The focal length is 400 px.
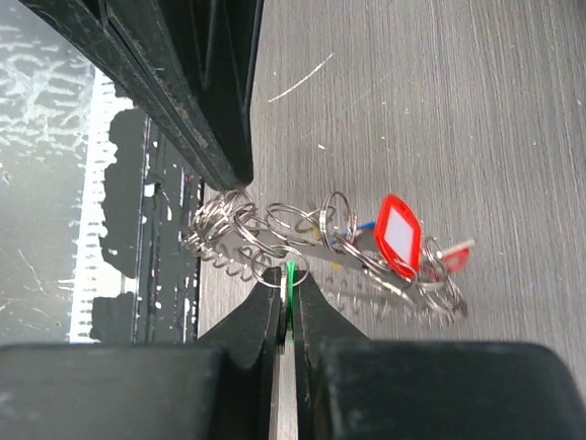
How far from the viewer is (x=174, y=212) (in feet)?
1.285

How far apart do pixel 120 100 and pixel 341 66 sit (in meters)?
0.234

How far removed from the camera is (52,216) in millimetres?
410

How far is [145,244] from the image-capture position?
389 millimetres

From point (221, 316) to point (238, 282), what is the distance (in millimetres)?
35

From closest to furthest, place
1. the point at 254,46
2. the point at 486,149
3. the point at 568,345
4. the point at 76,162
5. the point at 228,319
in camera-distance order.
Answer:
the point at 228,319 → the point at 254,46 → the point at 568,345 → the point at 486,149 → the point at 76,162

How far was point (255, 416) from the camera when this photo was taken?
0.203 feet

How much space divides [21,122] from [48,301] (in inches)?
7.99

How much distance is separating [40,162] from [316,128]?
0.298 metres

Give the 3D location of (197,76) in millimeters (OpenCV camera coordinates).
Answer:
(-29, -44, 122)

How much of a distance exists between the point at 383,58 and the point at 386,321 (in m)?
0.250

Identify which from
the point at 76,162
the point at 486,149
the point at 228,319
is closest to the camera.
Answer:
the point at 228,319

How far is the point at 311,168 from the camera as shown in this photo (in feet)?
1.243

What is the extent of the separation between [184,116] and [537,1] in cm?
40.2

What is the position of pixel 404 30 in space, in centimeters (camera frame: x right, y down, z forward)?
(10.9, -18.5, 39.2)

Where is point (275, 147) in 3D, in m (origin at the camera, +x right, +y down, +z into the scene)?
(-0.017, -0.070, 0.389)

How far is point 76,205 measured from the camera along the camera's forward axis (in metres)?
0.408

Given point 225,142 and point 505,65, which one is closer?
point 225,142

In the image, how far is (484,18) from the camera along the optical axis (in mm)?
381

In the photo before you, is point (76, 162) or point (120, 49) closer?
point (120, 49)

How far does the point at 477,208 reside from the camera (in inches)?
13.70

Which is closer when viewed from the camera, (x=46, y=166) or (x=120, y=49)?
(x=120, y=49)

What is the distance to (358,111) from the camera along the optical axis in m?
0.383
